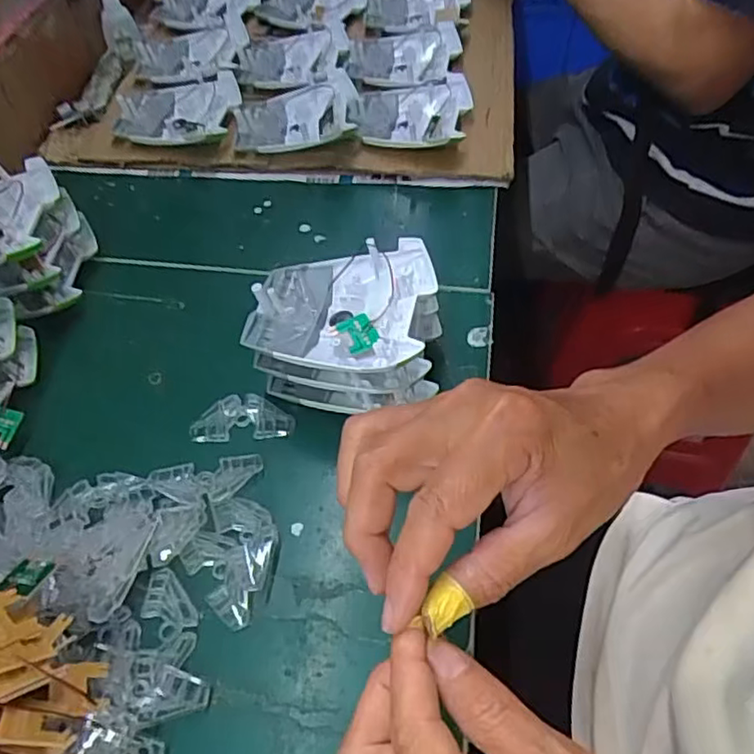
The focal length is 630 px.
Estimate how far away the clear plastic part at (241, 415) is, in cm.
41.5
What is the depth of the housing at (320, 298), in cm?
38.7
